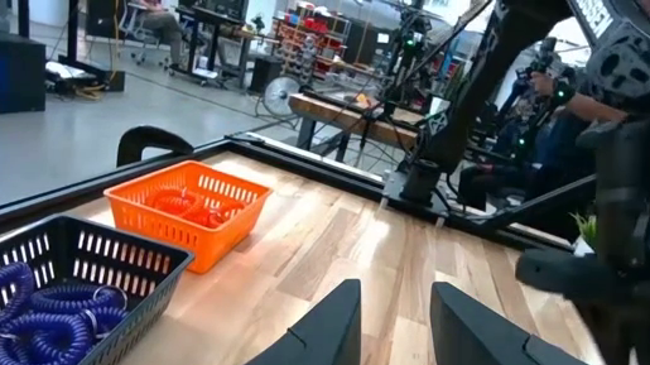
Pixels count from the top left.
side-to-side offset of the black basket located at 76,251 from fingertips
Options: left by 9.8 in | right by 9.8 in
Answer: left by 9.8 in
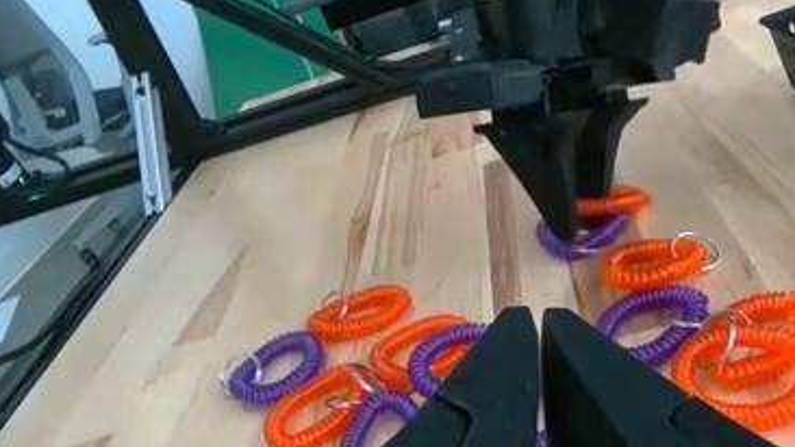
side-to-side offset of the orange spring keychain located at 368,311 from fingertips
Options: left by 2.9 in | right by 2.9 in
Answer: left by 2.9 in
